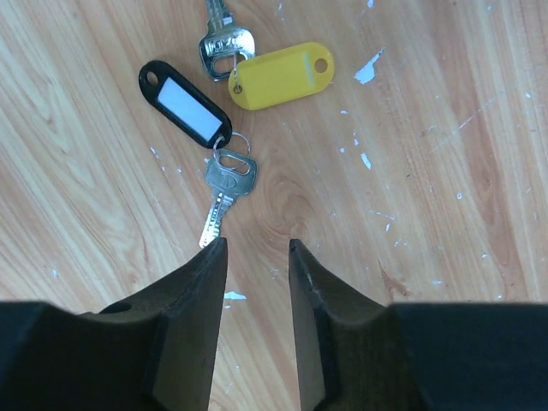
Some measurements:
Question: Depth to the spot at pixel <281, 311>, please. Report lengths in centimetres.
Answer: 18.8 cm from the camera.

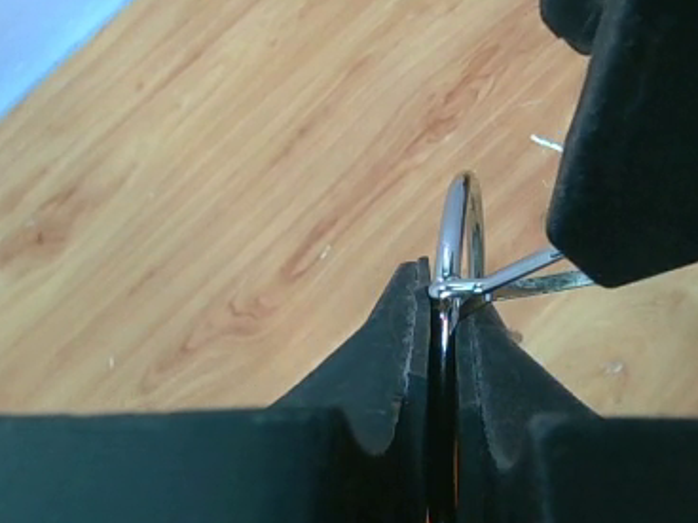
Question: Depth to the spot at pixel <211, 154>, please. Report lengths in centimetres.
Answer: 56.3 cm from the camera.

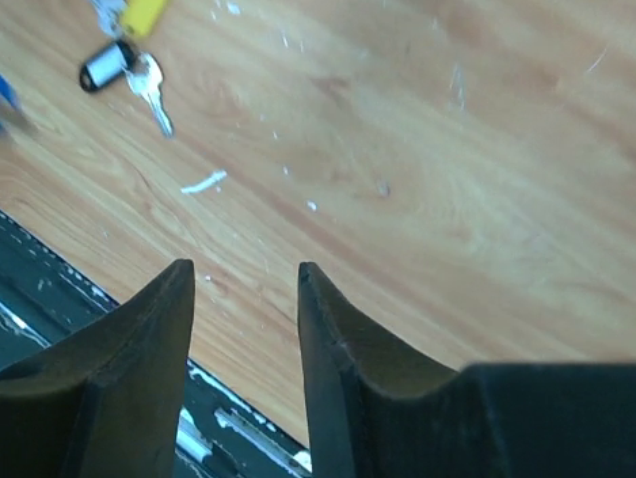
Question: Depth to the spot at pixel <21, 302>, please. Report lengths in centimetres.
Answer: 38.7 cm from the camera.

